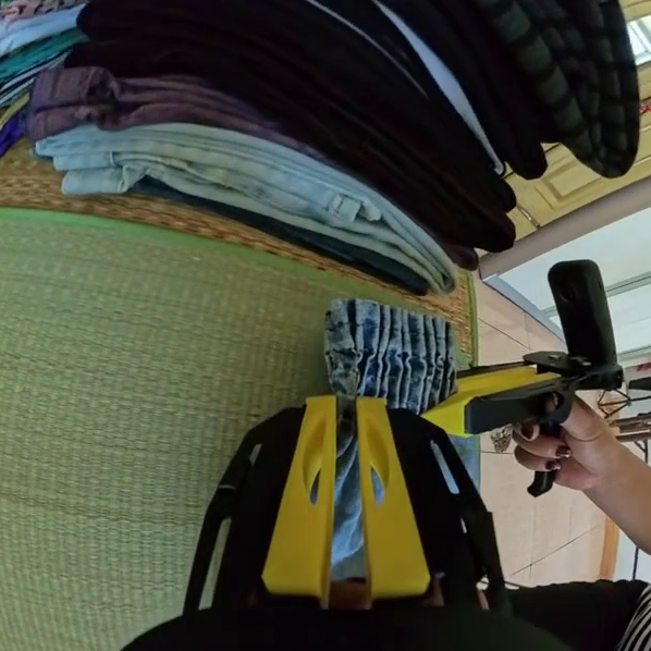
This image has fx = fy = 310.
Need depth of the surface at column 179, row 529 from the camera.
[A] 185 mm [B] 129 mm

[A]

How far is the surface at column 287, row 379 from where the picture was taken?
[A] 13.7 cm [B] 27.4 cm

[B]

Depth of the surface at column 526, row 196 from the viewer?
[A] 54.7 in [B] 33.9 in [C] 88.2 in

[A]

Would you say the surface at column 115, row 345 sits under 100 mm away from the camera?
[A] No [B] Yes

[A]

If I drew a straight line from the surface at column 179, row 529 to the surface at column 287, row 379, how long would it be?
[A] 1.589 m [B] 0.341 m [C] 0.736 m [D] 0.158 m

[D]

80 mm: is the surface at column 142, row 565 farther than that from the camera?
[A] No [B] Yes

[B]

